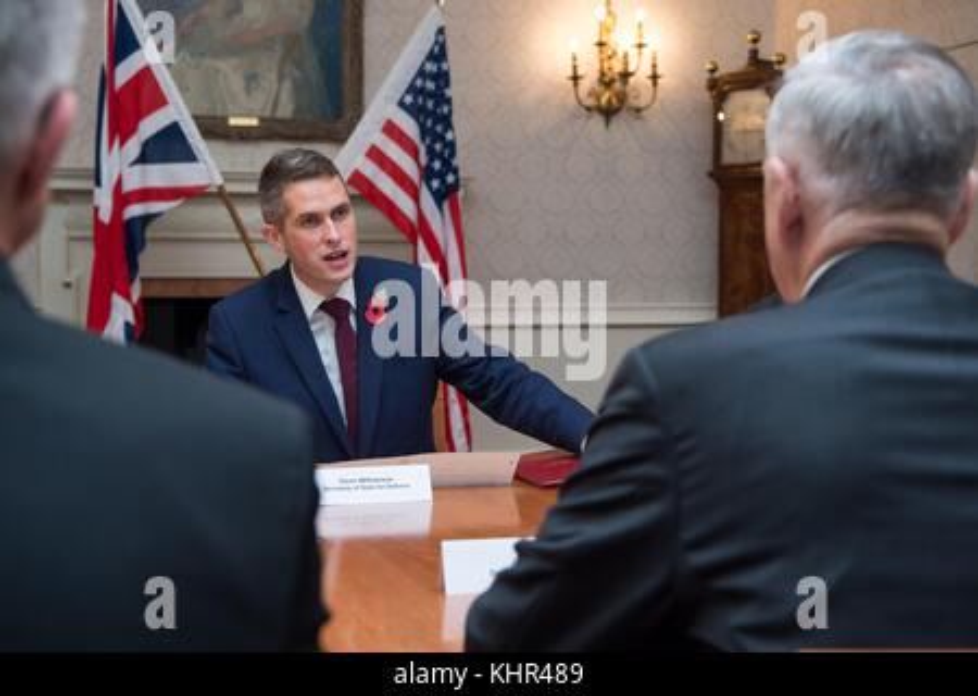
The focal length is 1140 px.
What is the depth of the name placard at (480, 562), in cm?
171.2
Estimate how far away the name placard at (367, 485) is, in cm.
240.8
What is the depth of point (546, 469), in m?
2.66
